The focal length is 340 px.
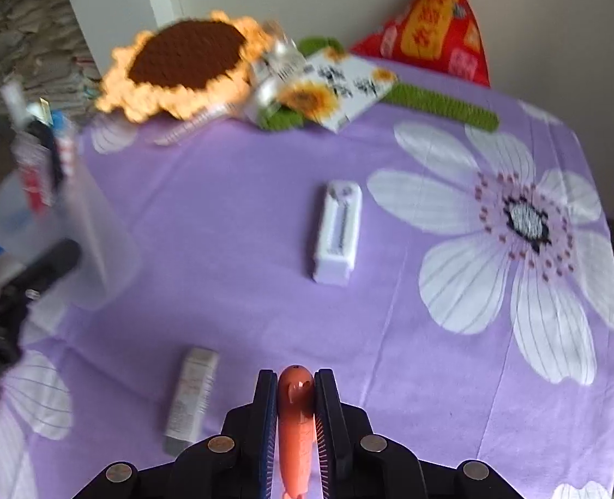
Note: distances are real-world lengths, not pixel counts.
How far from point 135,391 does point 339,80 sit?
0.305m

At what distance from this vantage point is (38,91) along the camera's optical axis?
2.767ft

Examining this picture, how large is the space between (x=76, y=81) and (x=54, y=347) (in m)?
1.027

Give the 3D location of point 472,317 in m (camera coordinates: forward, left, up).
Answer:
(0.193, -0.106, -0.041)

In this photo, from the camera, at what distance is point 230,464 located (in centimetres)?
6.8

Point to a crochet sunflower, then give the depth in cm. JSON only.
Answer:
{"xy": [183, 62], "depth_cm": 27.6}

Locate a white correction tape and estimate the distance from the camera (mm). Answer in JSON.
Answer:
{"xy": [338, 231], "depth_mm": 214}

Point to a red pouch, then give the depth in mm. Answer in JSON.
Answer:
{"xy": [434, 35], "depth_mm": 366}

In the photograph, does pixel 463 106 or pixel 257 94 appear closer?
pixel 257 94

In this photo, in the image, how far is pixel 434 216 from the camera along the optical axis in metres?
0.237

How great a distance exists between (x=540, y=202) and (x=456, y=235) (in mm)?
107

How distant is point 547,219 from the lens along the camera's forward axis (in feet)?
0.774

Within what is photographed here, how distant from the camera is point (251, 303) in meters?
0.203

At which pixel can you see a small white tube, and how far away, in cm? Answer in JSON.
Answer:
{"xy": [191, 400], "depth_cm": 16.2}

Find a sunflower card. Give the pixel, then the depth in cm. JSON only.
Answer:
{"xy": [330, 89], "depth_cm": 28.4}

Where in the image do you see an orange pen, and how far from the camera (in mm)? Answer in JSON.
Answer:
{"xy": [295, 438], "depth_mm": 110}

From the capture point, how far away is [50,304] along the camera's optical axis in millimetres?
204

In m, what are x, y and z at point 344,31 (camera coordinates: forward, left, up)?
(0.526, -0.071, 0.407)

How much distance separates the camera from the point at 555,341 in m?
0.180

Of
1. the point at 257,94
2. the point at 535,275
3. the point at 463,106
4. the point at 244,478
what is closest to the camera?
the point at 244,478

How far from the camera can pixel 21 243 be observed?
0.133 meters

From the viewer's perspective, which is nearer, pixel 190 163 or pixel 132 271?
pixel 132 271

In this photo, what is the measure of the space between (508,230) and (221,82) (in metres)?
0.288
